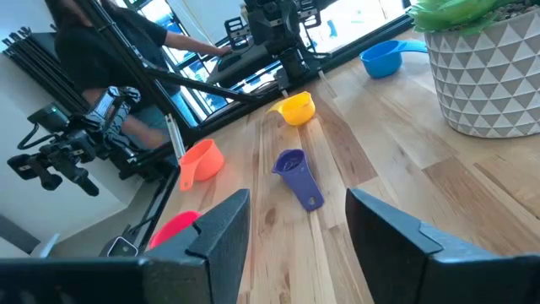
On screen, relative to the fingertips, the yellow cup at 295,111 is higher.
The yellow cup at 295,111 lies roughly 44 centimeters from the fingertips.
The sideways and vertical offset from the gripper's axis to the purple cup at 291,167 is 1 centimeter to the right and 12 centimeters down.
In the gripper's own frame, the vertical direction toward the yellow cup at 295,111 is down.
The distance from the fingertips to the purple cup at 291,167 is 33 centimeters.
